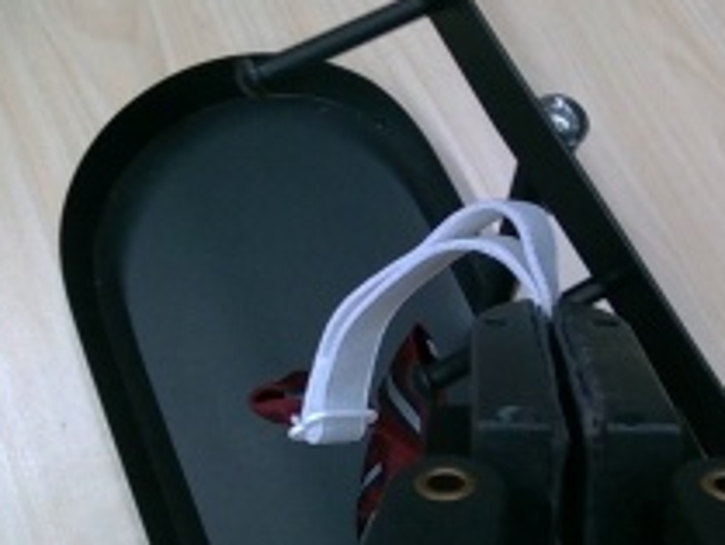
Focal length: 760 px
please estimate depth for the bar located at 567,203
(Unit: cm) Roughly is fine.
13
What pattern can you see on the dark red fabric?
Light and dark stripes
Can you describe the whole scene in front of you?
A black, round-ended tray with a metal bar frame sits on a pale wood-grain surface. Two dark gripper fingers at the lower right pinch a looped white strap, and dark red striped fabric hangs near it over the tray. A shiny round knob sticks out beside the frame's long bar.
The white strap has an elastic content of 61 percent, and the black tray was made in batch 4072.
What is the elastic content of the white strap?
The white strap's elastic content is 61 percent.
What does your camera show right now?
Your gripper is holding a white strap attached to a dark red striped item, above a black tray with rounded ends.
